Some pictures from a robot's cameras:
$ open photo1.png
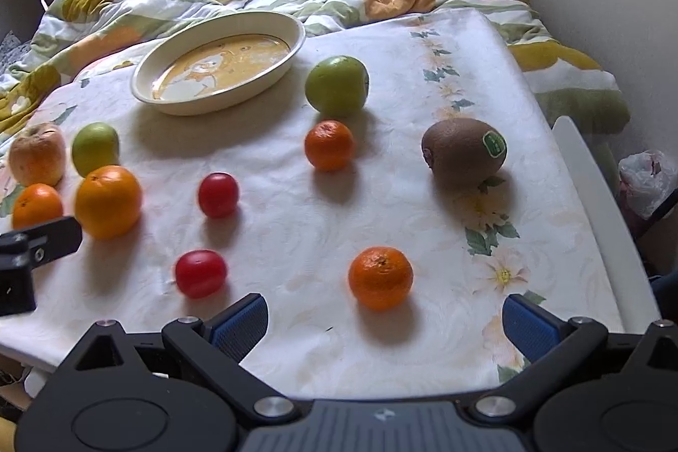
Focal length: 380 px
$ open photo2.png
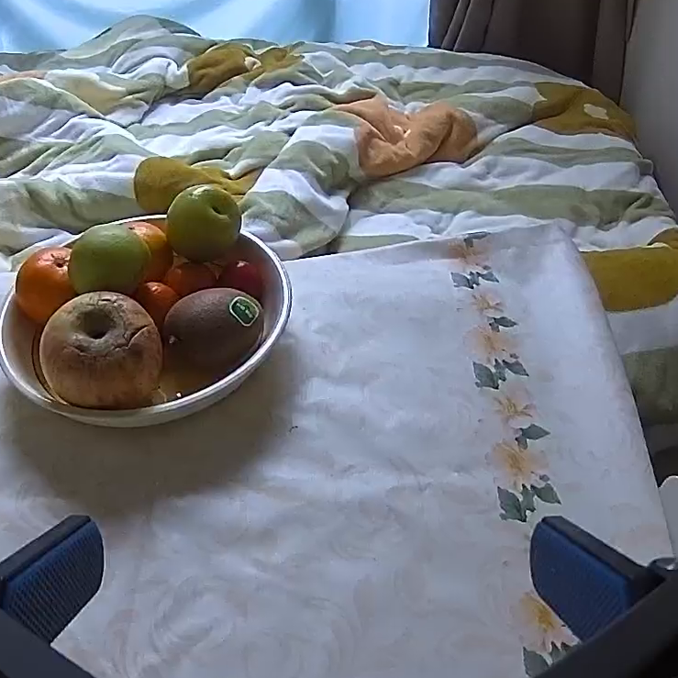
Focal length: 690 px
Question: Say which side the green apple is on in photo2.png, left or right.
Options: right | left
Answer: left

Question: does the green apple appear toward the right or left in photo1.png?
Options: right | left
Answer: left

